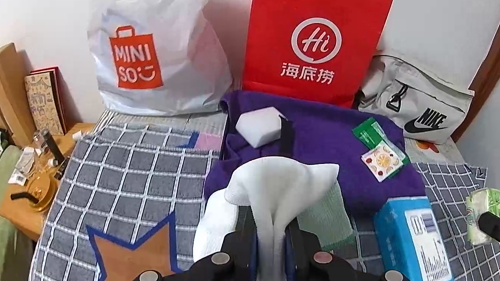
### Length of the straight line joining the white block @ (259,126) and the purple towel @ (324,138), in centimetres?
~14.0 centimetres

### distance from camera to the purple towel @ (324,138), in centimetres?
~42.1 centimetres

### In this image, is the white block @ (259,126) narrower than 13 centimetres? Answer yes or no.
yes

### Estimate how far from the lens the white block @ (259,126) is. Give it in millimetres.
~346 millimetres

